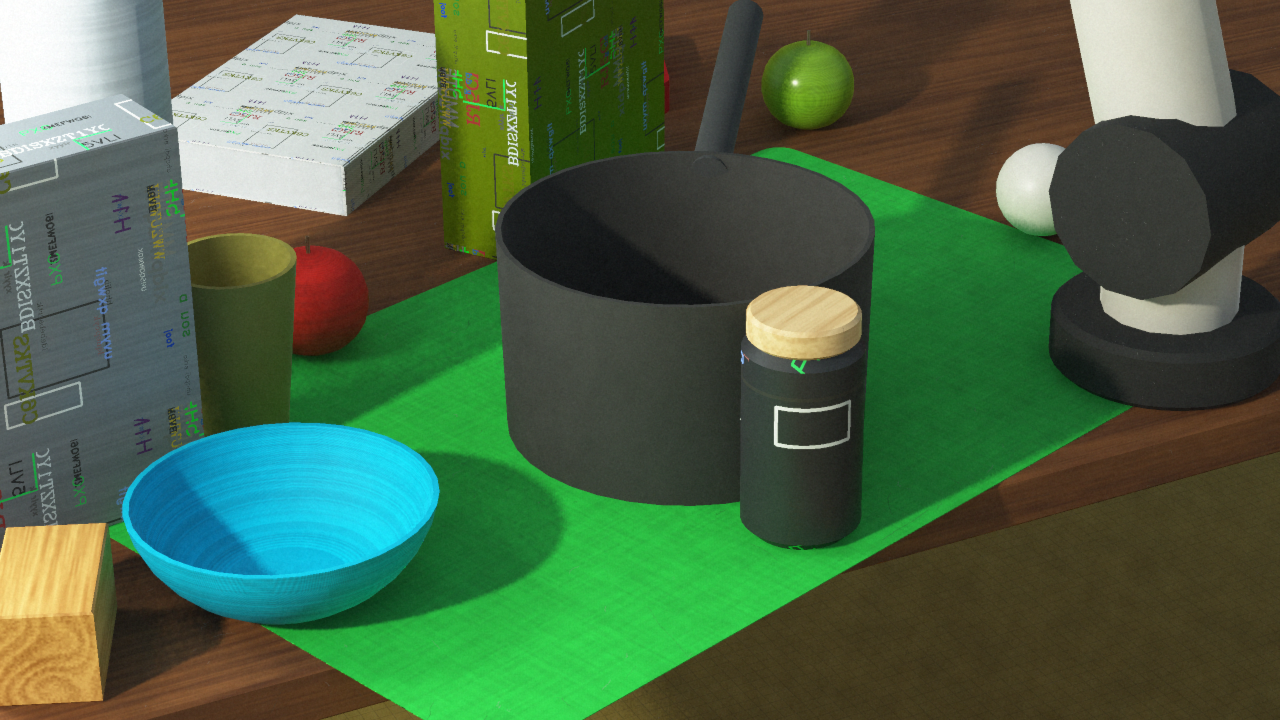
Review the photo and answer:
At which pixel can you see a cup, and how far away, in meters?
[243,328], 1.526 meters

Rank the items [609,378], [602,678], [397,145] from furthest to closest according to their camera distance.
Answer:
1. [397,145]
2. [609,378]
3. [602,678]

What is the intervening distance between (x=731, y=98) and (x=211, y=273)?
31.8cm

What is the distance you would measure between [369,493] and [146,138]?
209mm

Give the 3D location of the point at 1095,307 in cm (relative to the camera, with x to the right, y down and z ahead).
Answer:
(25.4, -2.9, 163.5)

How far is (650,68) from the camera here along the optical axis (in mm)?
1847

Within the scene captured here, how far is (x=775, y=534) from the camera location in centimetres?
146.4

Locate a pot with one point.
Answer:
[661,242]

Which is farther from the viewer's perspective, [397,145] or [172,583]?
[397,145]

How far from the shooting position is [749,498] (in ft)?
4.818

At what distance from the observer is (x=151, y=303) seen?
1464mm

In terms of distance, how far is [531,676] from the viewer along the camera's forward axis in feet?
4.496

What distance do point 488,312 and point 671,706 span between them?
0.836 metres

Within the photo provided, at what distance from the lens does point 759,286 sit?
5.433 feet

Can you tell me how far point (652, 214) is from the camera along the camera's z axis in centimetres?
164.7

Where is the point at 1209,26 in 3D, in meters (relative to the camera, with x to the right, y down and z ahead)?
(0.302, -0.177, 1.556)

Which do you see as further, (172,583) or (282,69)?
(282,69)

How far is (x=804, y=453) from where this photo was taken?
1.439 m

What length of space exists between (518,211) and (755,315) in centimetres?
20.3
